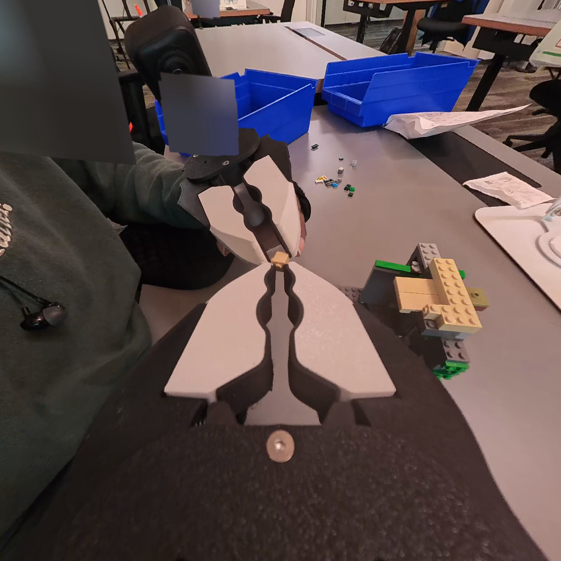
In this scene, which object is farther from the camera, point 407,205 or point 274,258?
point 407,205

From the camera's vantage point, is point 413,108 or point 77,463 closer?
point 77,463

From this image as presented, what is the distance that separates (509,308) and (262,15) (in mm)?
3279

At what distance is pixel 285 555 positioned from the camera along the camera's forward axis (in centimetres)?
3.7

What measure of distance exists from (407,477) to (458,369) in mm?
169

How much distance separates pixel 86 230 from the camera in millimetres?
244

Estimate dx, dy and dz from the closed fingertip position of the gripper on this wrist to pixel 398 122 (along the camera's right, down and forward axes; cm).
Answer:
(27.6, -36.0, 40.5)

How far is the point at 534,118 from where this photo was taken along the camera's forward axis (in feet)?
7.754

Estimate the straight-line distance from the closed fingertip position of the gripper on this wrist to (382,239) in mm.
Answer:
267

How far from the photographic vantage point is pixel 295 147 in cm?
54.8

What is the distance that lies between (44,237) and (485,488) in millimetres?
293

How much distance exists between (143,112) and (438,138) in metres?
1.087

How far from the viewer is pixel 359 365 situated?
0.071 metres

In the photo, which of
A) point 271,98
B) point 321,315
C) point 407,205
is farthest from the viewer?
point 271,98

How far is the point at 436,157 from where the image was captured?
0.502 metres

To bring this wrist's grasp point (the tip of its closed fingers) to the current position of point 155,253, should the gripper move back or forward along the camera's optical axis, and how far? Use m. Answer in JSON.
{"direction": "forward", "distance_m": 0.178}

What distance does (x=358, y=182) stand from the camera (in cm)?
45.4

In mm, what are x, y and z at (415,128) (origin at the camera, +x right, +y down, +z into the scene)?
(271, -305, 472)

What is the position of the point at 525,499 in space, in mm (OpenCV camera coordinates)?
(186, 166, 179)

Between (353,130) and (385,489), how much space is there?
714 millimetres

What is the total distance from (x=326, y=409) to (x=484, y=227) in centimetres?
43.7

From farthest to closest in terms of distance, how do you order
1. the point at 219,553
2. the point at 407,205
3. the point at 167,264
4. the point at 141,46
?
1. the point at 407,205
2. the point at 167,264
3. the point at 141,46
4. the point at 219,553

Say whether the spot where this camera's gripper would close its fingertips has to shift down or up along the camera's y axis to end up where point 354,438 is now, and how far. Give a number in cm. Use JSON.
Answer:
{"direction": "down", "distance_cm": 4.3}

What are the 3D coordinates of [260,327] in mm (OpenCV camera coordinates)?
(-7, 17, 84)

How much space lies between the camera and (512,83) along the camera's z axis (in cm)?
306.8

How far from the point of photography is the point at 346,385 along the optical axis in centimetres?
6.5

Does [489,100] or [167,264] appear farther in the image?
[489,100]
